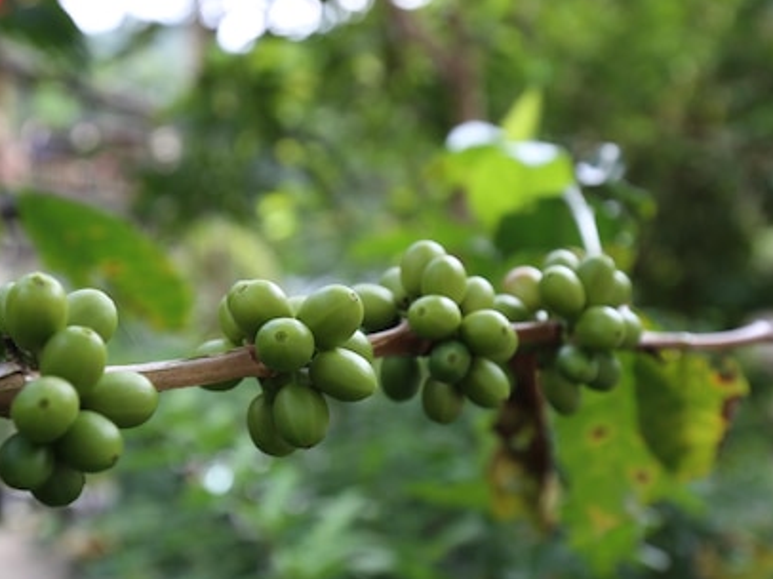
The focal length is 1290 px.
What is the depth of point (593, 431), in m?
0.35
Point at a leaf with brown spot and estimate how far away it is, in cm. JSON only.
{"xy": [686, 408], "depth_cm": 31.7}
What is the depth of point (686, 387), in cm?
31.4
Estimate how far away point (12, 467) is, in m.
0.20
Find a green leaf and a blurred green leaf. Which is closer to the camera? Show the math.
Green leaf: pixel (640, 448), depth ~ 35.2 cm
Blurred green leaf: pixel (105, 256), depth ~ 41.4 cm
Depths: 35.2 < 41.4
Closer to the camera: green leaf
